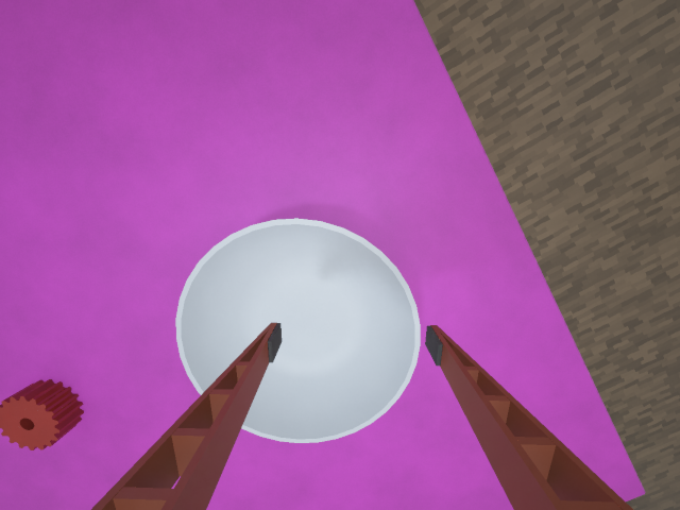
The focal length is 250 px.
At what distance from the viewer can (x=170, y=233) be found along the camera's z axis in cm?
17.3

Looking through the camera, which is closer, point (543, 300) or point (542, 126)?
point (543, 300)

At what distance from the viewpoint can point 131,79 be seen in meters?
0.154

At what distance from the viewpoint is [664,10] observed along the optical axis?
35.24 inches

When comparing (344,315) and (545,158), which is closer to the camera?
(344,315)

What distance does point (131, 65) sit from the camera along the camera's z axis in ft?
0.502

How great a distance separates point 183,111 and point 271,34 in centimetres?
7.1

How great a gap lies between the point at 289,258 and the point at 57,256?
164mm

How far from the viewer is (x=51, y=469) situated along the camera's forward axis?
0.214m

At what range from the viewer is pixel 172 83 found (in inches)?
6.09

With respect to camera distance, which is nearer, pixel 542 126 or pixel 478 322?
pixel 478 322

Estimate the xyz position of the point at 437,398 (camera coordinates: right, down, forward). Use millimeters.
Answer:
(76, 112, 197)

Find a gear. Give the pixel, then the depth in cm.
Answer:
(39, 414), 18.2 cm

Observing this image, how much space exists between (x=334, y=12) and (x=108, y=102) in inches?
5.82

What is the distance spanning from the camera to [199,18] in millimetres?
148

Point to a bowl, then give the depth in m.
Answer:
(321,317), 0.180 m

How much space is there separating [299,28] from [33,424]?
33.3 centimetres

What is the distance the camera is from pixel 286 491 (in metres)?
0.216

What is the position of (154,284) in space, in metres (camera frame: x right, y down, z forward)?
(-0.132, 0.021, 0.180)
